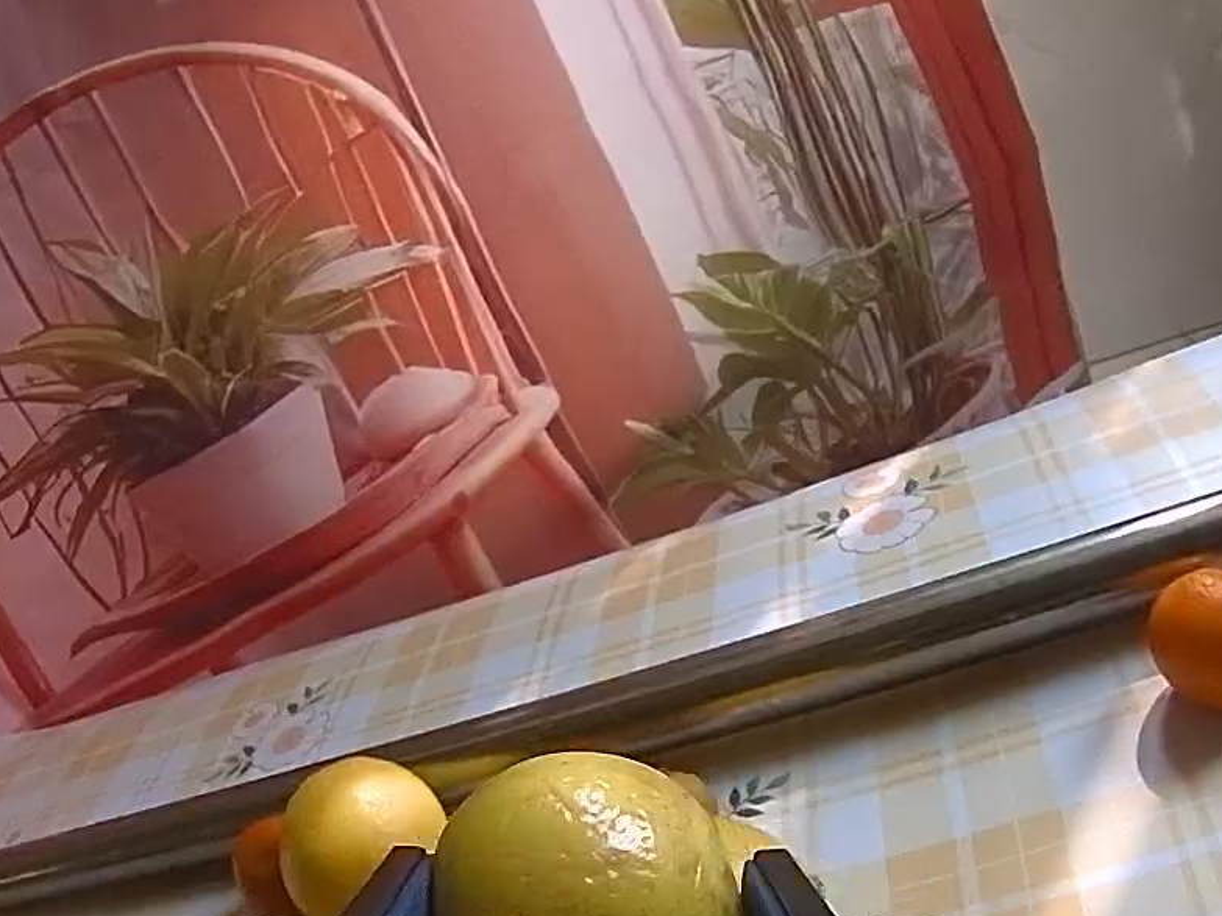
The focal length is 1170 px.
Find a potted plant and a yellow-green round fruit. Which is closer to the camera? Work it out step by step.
Potted plant: at (189, 397), depth ~ 70.8 cm
Yellow-green round fruit: at (362, 805), depth ~ 34.6 cm
Compare the depths: 34.6 < 70.8
Answer: yellow-green round fruit
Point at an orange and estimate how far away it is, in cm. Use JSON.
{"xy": [1211, 629], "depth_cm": 27.4}
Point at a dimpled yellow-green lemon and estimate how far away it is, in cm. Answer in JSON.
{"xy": [587, 890], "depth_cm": 12.7}
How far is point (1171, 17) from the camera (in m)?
1.122
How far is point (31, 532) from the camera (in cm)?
69.6
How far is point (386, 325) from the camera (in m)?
0.752
